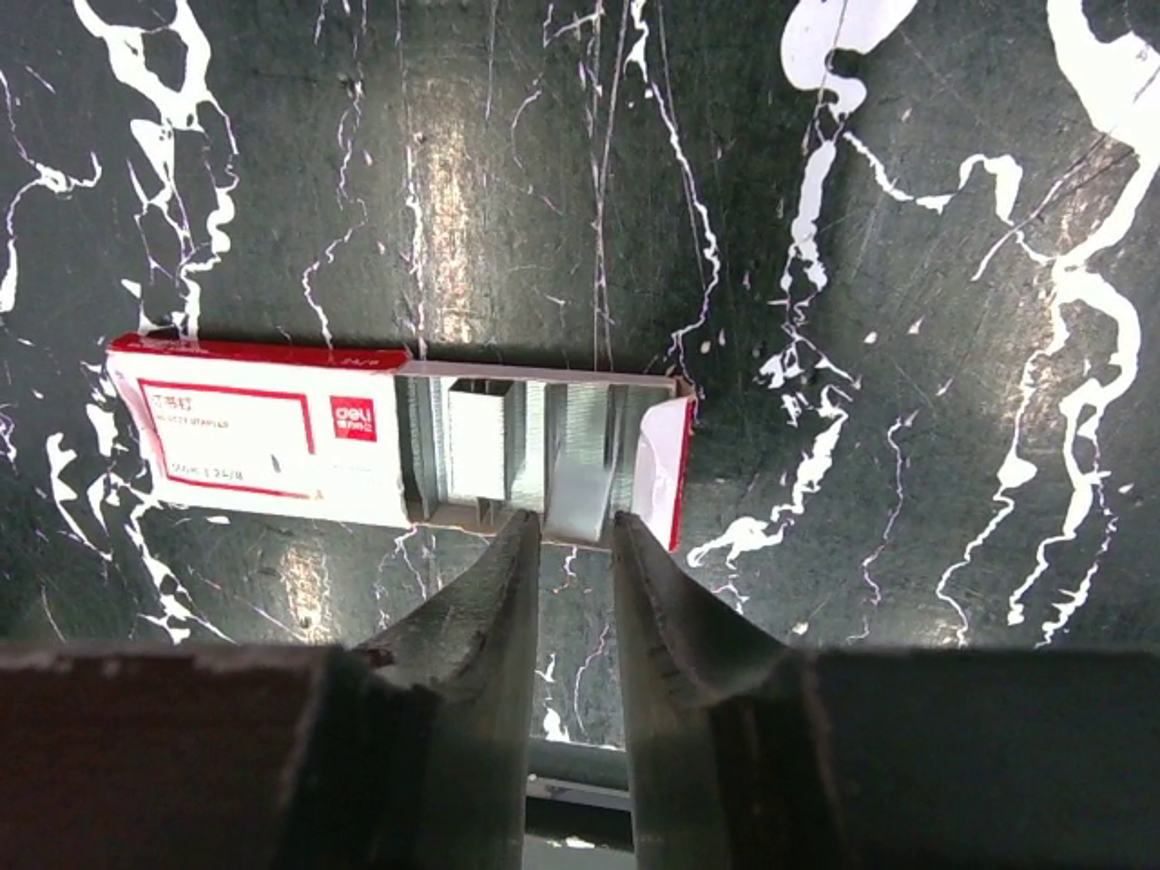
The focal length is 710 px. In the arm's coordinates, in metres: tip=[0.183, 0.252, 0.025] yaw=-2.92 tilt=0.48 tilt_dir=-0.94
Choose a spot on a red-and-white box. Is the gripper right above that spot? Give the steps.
Red-and-white box: pixel (283, 430)
Spot straight below the gripper: (589, 508)
Gap right in the picture ≈ -0.067 m
Gap up in the picture ≈ 0.017 m
Picture right, in the arm's axes = (cos(yaw), sin(yaw)) = (cos(-2.92), sin(-2.92)) = (-0.976, -0.220)
Picture up, in the arm's axes = (-sin(yaw), cos(yaw)) = (0.220, -0.976)
Move = gap right × picture right + gap up × picture up = -0.067 × (-0.976, -0.220) + 0.017 × (0.220, -0.976) = (0.069, -0.002) m
New position = tip + move = (0.183, 0.252) + (0.069, -0.002) = (0.252, 0.250) m
Distance to move = √(0.069² + (-0.002)²) = 0.069 m
Lined up (within 0.02 m)? 0.069 ≥ 0.02, so no
